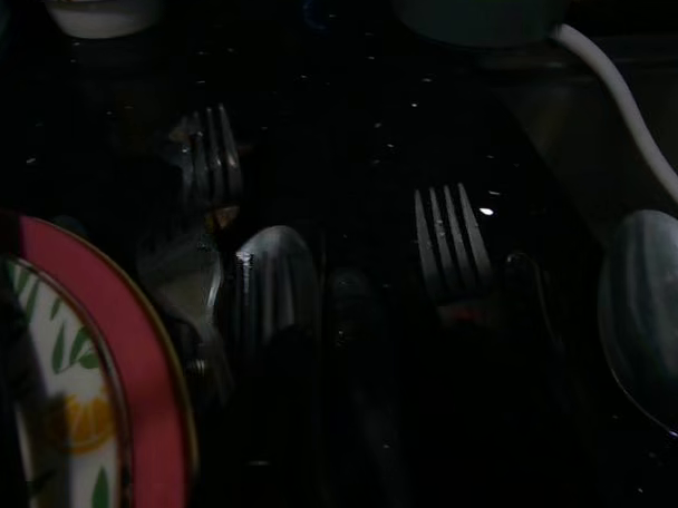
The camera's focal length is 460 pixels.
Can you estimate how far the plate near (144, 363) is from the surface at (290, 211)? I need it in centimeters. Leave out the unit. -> 9
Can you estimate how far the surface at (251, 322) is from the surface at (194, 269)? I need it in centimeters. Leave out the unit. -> 4
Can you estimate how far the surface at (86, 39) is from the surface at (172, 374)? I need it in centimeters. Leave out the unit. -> 25
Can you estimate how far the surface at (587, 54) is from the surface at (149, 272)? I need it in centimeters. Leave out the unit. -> 30
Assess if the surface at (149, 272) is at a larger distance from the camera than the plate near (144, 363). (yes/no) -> Yes
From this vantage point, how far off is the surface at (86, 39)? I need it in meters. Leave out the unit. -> 0.27
